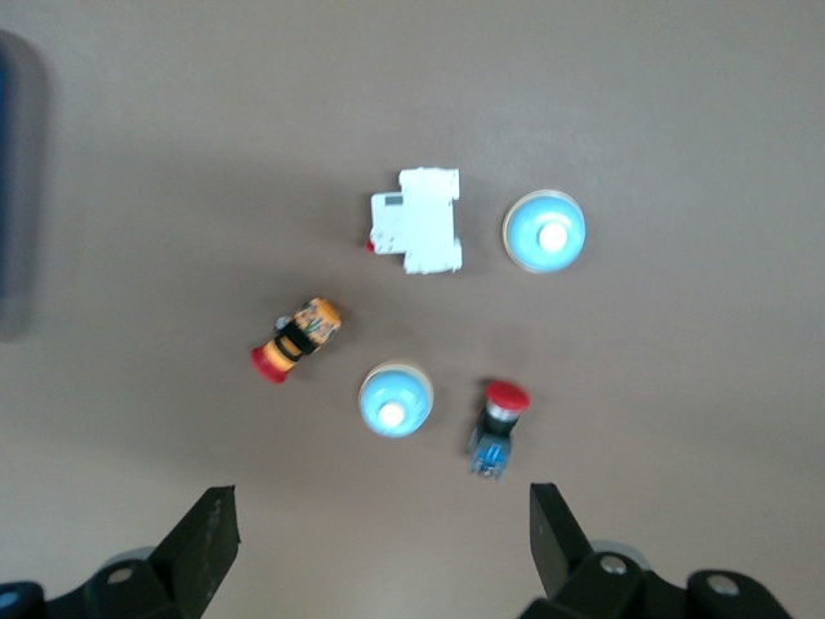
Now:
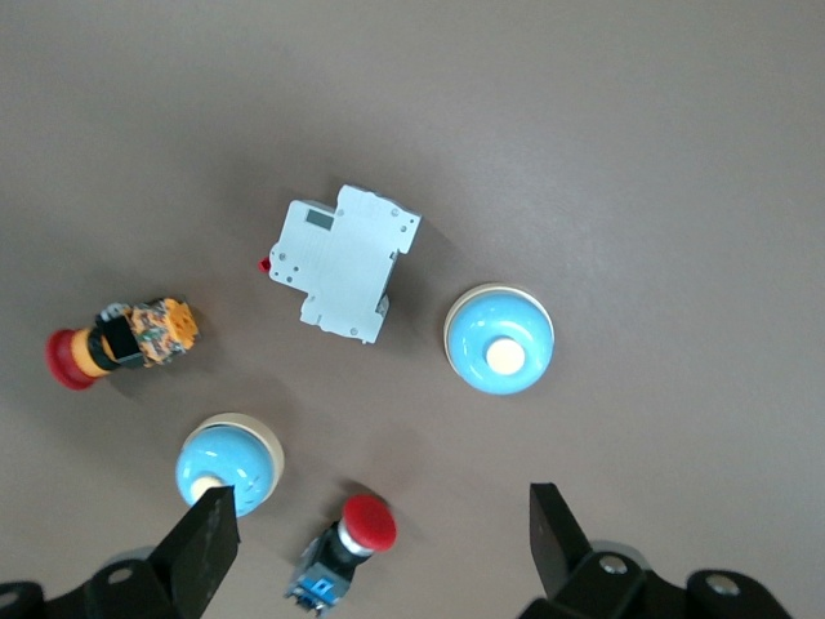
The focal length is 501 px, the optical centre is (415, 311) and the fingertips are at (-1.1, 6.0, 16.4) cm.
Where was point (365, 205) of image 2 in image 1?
[419, 178]
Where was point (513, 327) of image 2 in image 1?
[550, 219]
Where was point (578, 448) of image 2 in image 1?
[633, 289]
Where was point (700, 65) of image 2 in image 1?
out of view
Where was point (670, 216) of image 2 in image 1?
[630, 94]
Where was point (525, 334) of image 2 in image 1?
[561, 220]
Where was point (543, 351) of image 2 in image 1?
[577, 225]
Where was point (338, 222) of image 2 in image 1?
[406, 196]
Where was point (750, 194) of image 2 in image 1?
[682, 52]
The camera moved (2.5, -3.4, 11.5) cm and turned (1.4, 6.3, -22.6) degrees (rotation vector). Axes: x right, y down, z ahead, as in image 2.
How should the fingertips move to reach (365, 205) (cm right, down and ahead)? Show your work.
Same point in image 1: (419, 178)
Lens distortion: small
Without the rotation = (419, 178) rotated by (-1.4, -6.3, 22.6) degrees = (414, 192)
Disparity in x = 414 − 365 = 49 px
Pixels from centre = 414 − 415 = -1 px
Depth = (focal length × move right − pixels from centre × move ahead) ÷ disparity = (501 × 2.5 − (-1) × 11.5) ÷ 49 = (1252.5 − (-11.5)) ÷ 49 = 1264 ÷ 49 = 25.8 cm
Right of the camera = (x − centre x) × depth ÷ focal length = (365 − 415) × 25.8 ÷ 501 = -2.6 cm
Down from the camera = (y − centre y) × depth ÷ focal length = (205 − 311) × 25.8 ÷ 501 = -5.5 cm
Offset = (right, down, depth) − fingertips = (-2.6, -5.5, 25.8) − (-1.1, 6.0, 16.4) = (-1.5, -11.5, 9.4) cm
Is that point where the fingertips would close? no
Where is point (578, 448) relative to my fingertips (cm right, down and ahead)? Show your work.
Same point in image 1: (633, 289)
Lens distortion: small
Without the rotation = (633, 289) rotated by (-1.4, -6.3, 22.6) degrees = (562, 373)
Disparity in y = 373 − 448 = -75 px
Pixels from centre = 373 − 311 = 62 px
Depth = (focal length × move down − pixels from centre × move ahead) ÷ disparity = (501 × (-3.4) − 62 × 11.5) ÷ (-75) = (-1703.4 − 713) ÷ (-75) = -2416.4 ÷ (-75) = 32.2 cm
Right of the camera = (x − centre x) × depth ÷ focal length = (578 − 415) × 32.2 ÷ 501 = 10.5 cm
Down from the camera = (y − centre y) × depth ÷ focal length = (448 − 311) × 32.2 ÷ 501 = 8.8 cm
Offset = (right, down, depth) − fingertips = (10.5, 8.8, 32.2) − (-1.1, 6.0, 16.4) = (11.6, 2.8, 15.8) cm
Is that point where the fingertips would close? no
